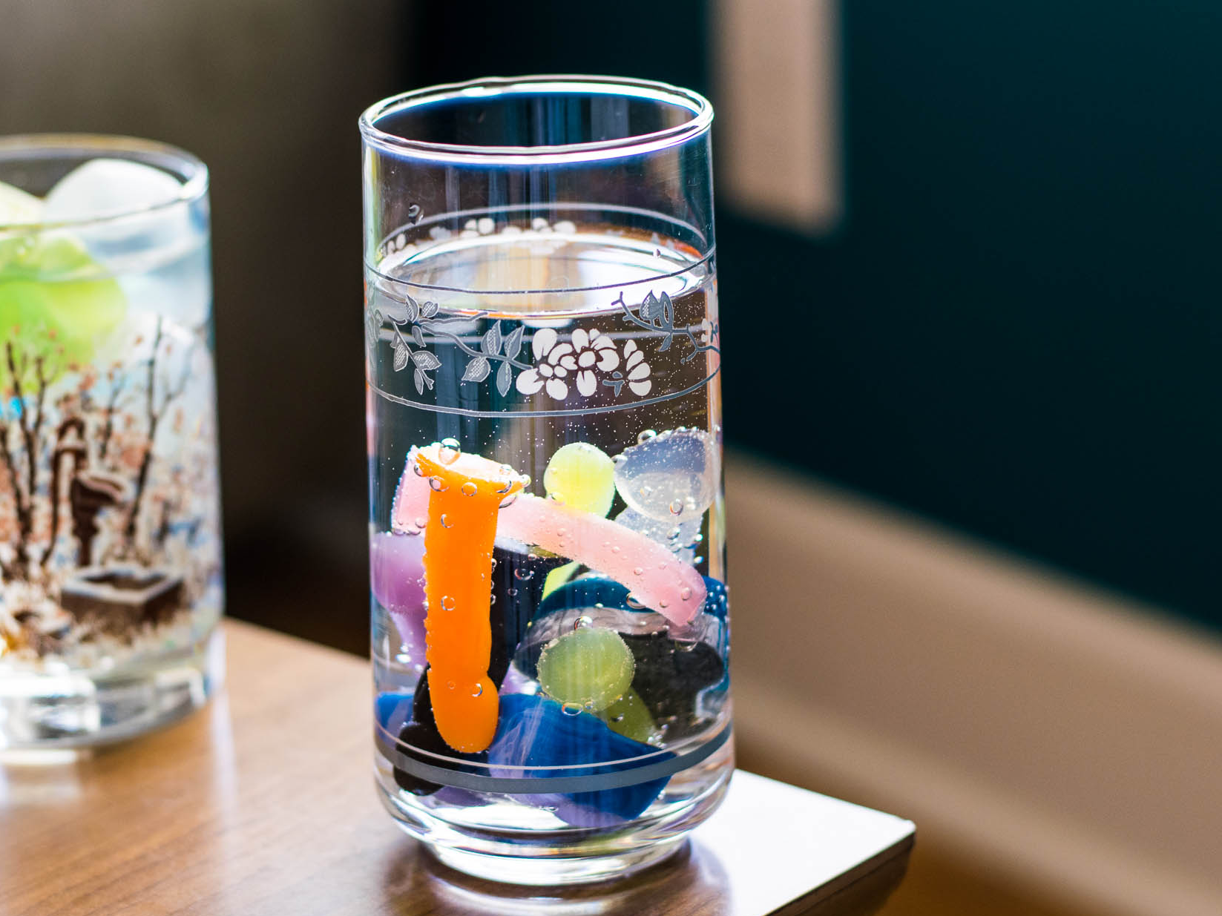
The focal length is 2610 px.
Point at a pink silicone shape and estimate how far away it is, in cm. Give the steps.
Position in the image: (579, 545)
Edges: (398, 483), (704, 590)
Size in pixels = √((704 − 398)² + (590 − 483)²) = 324 px
True size ≈ 5.6 cm
Depth = focal length × true size / size in pixels = 2610 × 5.6 / 324 = 45.1 cm
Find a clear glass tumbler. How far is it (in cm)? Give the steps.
Position in the image: (545, 474)
Edges: (539, 76), (551, 883)
Size in pixels = √((551 − 539)² + (883 − 76)²) = 807 px
True size ≈ 14.1 cm
Depth = focal length × true size / size in pixels = 2610 × 14.1 / 807 = 45.6 cm
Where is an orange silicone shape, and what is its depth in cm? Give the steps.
Position in the image: (462, 590)
Edges: (456, 450), (462, 750)
Size in pixels = √((462 − 456)² + (750 − 450)²) = 300 px
True size ≈ 5.2 cm
Depth = focal length × true size / size in pixels = 2610 × 5.2 / 300 = 45.2 cm
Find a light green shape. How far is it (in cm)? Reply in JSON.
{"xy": [30, 306], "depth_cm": 51.1}
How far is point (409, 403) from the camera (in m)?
0.457
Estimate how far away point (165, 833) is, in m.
0.508
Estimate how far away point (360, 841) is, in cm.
50.4
